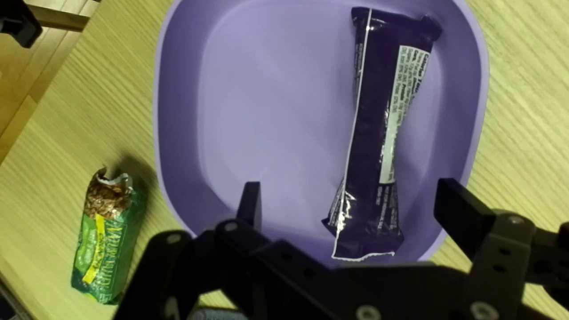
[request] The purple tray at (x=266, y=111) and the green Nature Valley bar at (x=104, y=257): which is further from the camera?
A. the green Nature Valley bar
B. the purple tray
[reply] A
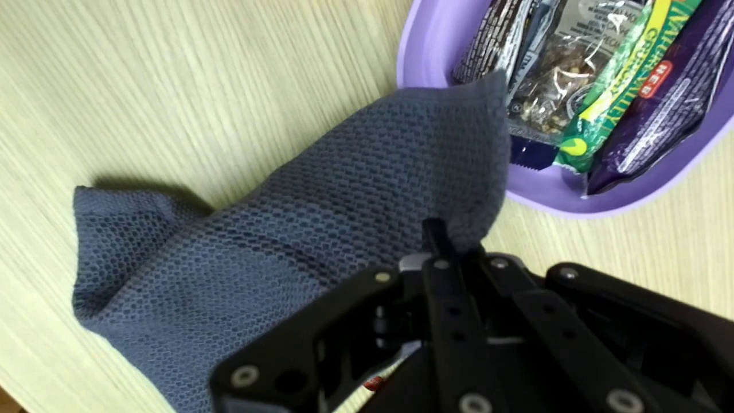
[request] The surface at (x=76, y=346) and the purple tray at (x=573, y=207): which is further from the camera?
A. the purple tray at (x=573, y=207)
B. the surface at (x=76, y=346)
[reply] B
